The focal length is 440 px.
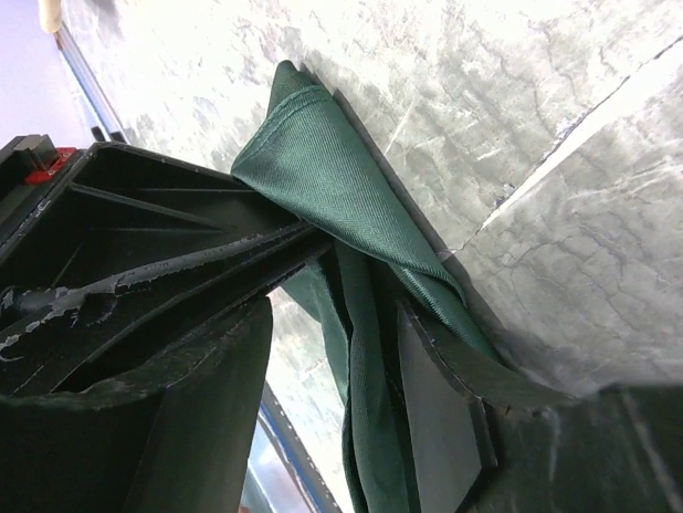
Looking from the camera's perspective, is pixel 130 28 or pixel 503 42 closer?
pixel 503 42

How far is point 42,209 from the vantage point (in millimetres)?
118

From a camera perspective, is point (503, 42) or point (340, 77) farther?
point (340, 77)

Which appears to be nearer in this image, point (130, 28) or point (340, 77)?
point (340, 77)

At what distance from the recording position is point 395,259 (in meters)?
0.125

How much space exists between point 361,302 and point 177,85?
7.67 inches

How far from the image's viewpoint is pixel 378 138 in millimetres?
131

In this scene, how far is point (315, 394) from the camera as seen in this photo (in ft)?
0.961

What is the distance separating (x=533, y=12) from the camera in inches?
3.14

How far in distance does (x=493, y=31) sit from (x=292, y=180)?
7.3 centimetres

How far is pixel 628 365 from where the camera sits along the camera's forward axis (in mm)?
94

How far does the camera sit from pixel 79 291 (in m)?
0.103

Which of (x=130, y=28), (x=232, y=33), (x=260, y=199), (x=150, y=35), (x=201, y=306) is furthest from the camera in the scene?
(x=130, y=28)

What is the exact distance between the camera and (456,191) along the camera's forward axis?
0.114 meters

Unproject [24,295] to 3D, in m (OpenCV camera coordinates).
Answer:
(-0.075, 0.009, 0.104)

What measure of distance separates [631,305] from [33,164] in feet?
0.542

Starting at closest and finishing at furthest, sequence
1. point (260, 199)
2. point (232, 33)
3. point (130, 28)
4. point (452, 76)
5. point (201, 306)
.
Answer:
point (452, 76)
point (201, 306)
point (260, 199)
point (232, 33)
point (130, 28)

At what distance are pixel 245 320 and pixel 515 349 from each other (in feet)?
0.247

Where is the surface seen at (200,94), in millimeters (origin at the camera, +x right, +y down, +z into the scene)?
(-77, -89, 237)

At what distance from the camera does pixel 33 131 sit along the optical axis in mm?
663

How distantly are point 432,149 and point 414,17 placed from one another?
0.032m

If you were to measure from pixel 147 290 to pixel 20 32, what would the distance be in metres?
0.619

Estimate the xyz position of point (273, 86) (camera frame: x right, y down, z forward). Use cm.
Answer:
(-2.4, -6.1, 15.5)
